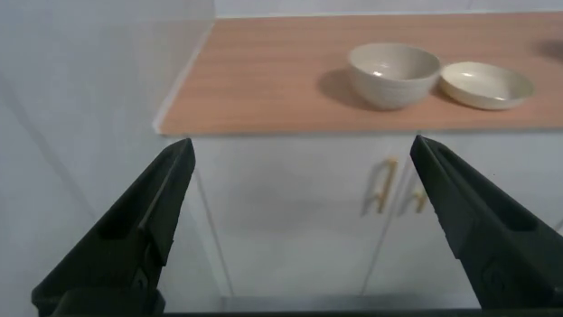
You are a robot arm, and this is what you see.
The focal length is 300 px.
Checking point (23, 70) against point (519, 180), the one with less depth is point (23, 70).
